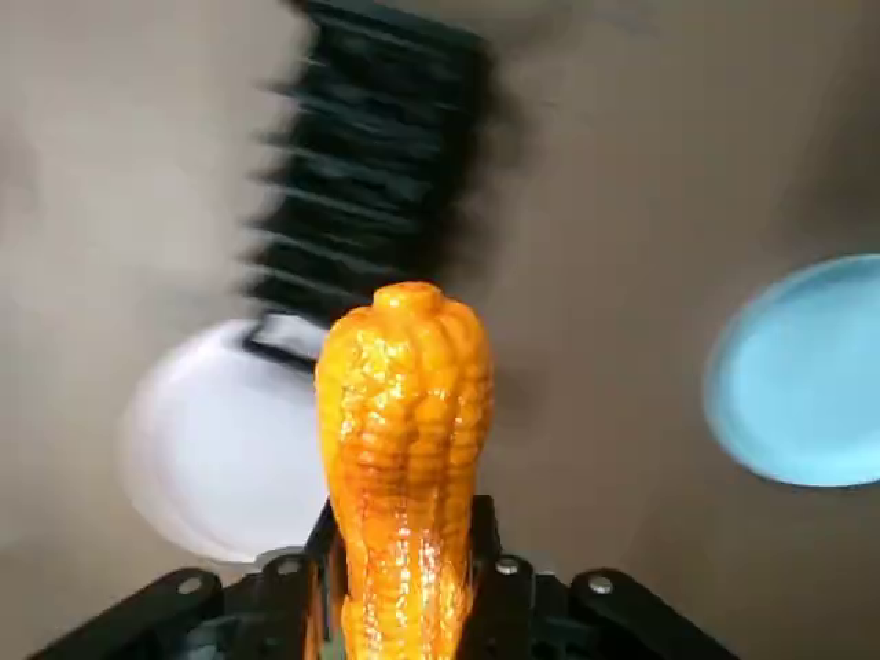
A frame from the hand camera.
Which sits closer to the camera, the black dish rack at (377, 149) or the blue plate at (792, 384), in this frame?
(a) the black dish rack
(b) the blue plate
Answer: a
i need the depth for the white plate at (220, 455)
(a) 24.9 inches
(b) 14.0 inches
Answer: b
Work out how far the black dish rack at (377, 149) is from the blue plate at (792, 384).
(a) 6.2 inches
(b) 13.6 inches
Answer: b
